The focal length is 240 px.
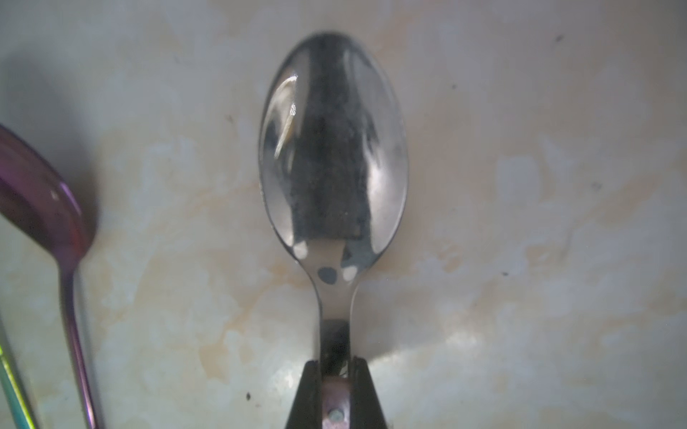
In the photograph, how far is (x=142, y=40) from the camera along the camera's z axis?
0.079 m

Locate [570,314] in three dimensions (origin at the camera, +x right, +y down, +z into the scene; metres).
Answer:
(0.083, 0.031, 0.086)

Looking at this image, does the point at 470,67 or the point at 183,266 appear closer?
the point at 470,67

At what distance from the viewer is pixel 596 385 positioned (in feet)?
0.299

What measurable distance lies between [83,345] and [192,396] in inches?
2.16

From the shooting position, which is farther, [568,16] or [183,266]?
[183,266]

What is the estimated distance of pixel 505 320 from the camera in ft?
0.291

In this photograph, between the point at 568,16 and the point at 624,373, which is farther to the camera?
the point at 624,373

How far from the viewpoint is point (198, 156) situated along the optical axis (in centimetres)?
8.5

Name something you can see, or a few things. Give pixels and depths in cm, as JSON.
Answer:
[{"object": "silver spoon", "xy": [332, 149], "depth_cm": 7.3}]

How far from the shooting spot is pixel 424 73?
0.073 metres

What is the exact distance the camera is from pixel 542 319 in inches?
3.44

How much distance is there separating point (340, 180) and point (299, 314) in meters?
0.054

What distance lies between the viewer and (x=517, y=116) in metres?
0.073

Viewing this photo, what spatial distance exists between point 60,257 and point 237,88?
97mm

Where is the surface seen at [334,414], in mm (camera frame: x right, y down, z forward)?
(-2, 66, 87)

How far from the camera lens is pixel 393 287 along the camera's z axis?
0.295 feet

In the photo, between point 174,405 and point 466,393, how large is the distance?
0.436ft
